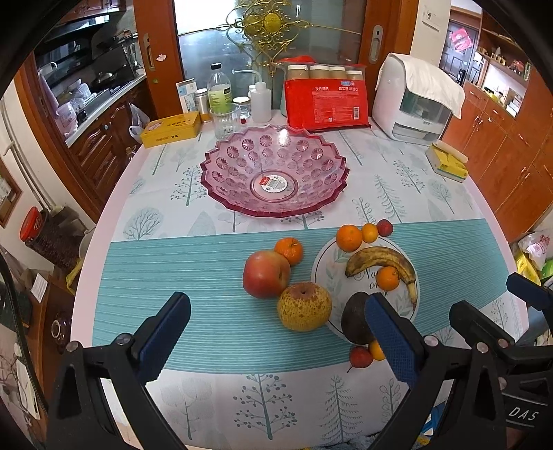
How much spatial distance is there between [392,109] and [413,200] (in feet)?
1.021

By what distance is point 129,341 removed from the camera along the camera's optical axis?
62mm

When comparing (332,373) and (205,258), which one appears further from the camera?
(205,258)

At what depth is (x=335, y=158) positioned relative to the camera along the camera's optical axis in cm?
40.1

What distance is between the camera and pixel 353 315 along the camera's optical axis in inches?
9.95

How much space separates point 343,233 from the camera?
337mm

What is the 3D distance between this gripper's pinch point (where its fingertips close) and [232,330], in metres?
0.191

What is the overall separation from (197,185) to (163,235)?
0.449 feet

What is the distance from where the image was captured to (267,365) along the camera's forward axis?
0.831 feet

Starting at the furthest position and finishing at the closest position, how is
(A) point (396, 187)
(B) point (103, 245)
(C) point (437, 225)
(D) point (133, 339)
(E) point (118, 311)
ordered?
(A) point (396, 187) > (C) point (437, 225) > (B) point (103, 245) > (E) point (118, 311) > (D) point (133, 339)

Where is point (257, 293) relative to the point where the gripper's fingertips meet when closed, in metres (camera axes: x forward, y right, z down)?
(0.143, -0.023, 0.042)

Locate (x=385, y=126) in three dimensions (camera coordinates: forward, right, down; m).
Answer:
(0.572, 0.365, -0.358)

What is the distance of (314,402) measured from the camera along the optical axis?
222 mm

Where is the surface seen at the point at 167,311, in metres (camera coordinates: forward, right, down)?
(0.086, -0.050, 0.036)

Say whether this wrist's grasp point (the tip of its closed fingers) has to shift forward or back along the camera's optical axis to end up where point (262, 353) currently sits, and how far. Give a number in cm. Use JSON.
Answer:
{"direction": "forward", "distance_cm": 13.3}

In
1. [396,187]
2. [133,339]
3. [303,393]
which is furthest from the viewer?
[396,187]

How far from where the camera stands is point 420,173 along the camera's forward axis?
1.606ft

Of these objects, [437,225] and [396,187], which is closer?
[437,225]

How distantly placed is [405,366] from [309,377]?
233mm

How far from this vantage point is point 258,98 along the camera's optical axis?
531 mm

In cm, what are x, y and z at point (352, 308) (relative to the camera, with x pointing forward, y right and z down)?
(26.2, 10.5, 9.9)

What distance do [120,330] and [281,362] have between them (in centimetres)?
27.0

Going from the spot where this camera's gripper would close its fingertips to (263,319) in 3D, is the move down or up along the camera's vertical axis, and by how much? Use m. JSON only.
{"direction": "down", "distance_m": 0.087}

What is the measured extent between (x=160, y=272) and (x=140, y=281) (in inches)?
1.76

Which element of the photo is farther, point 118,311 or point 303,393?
point 118,311

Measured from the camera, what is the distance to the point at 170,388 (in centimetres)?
22.2

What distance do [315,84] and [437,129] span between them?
459 millimetres
